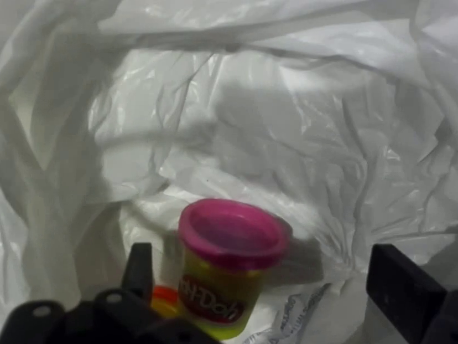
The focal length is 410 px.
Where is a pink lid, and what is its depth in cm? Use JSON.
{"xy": [231, 233], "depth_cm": 19.7}
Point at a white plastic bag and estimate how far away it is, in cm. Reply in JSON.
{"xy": [319, 109], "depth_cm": 19.1}
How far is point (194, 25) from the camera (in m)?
0.15
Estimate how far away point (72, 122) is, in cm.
19.3
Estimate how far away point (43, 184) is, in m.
0.17
